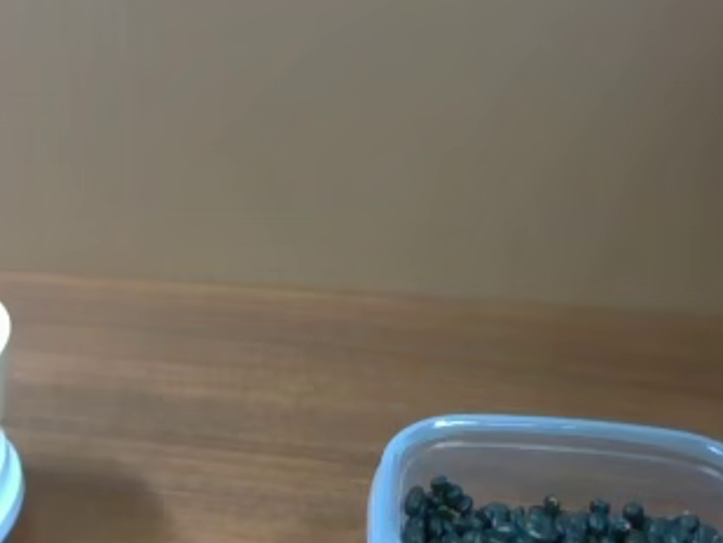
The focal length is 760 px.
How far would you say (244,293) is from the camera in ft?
2.044

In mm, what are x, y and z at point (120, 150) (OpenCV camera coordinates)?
(-195, -97, 604)

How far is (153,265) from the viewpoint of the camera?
640 mm

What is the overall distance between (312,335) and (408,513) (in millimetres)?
262

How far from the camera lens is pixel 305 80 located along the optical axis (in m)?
0.573

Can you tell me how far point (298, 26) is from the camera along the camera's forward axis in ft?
1.831

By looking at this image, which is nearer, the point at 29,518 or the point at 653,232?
the point at 29,518

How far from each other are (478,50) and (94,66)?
0.289 m

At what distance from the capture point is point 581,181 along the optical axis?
58.8 cm

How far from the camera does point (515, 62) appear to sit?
558 millimetres

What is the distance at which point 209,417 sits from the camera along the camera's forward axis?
457 millimetres

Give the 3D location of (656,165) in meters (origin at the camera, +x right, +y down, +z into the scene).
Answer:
(0.215, -0.078, 0.579)

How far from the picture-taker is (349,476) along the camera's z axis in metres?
0.411

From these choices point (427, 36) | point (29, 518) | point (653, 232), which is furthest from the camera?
point (653, 232)

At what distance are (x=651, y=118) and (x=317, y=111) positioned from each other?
24.3 centimetres

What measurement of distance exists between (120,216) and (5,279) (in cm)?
11.6

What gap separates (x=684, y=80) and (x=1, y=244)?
1.834 feet

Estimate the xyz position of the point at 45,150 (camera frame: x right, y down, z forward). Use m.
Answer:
(-0.259, -0.099, 0.608)

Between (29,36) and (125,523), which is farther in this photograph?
(29,36)

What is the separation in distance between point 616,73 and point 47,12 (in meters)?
0.420

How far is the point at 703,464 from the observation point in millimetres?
326

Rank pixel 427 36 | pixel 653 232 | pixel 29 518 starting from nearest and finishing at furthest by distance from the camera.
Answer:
pixel 29 518, pixel 427 36, pixel 653 232

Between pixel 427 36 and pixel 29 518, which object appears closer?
pixel 29 518
